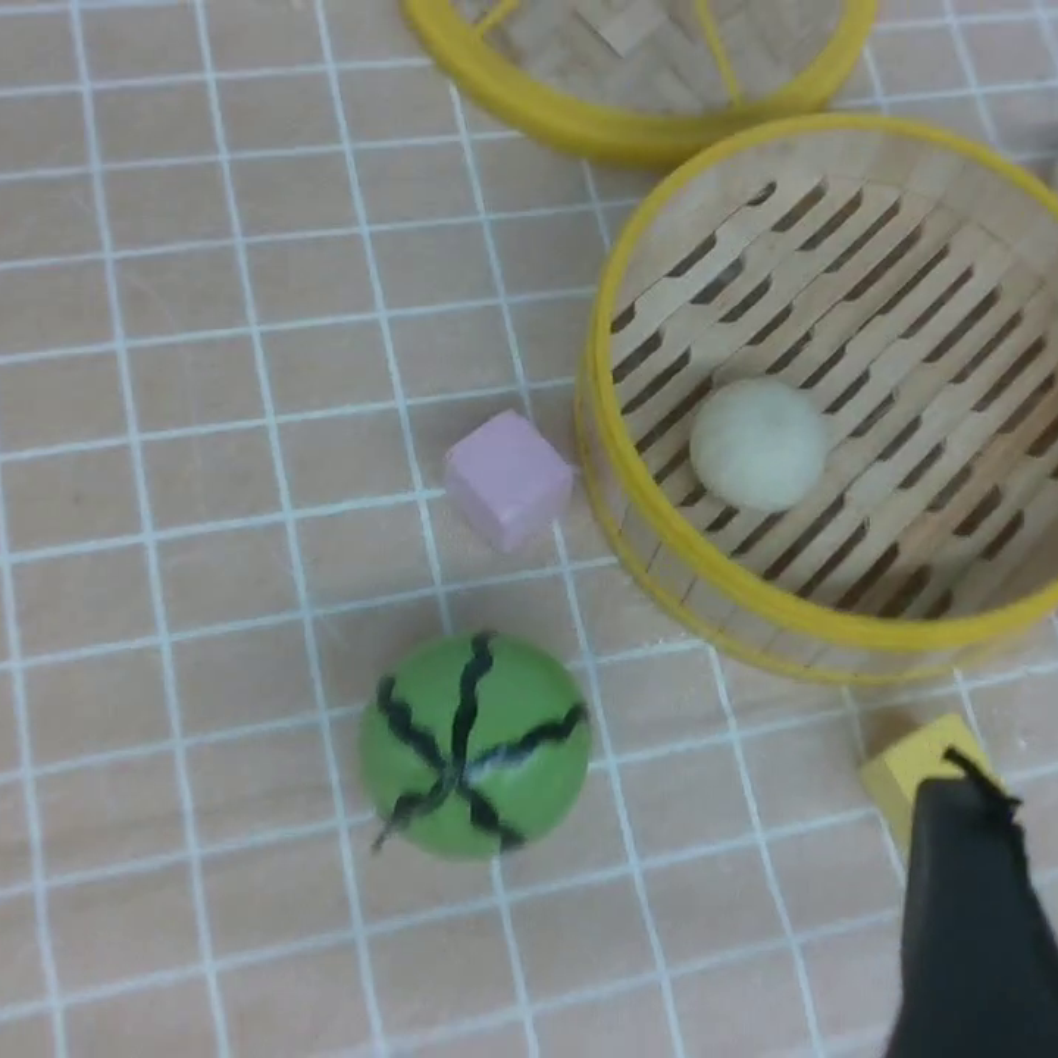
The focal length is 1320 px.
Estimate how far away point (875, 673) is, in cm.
49.2
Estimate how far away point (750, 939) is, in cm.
47.6
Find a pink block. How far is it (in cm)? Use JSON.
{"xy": [509, 475], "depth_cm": 47.4}
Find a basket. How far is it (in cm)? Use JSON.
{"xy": [848, 259], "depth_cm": 54.8}
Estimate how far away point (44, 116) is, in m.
0.522
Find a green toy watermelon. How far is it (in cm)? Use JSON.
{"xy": [476, 725], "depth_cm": 40.7}
